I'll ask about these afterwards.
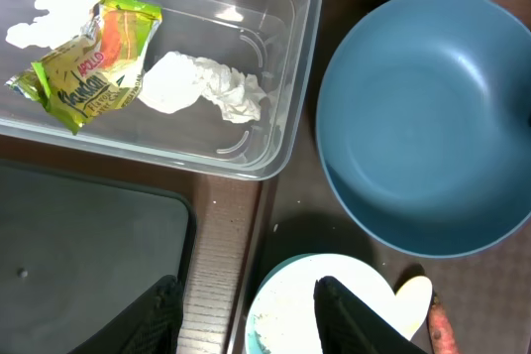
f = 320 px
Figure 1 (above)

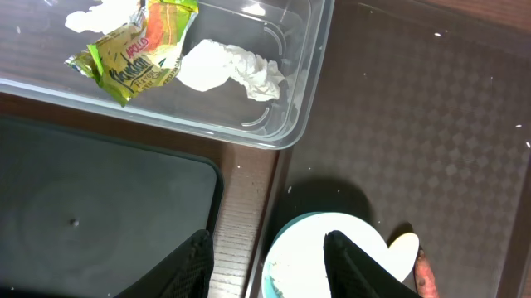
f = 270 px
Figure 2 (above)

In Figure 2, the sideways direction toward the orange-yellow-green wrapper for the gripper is left.
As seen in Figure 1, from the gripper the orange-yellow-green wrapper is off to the left.
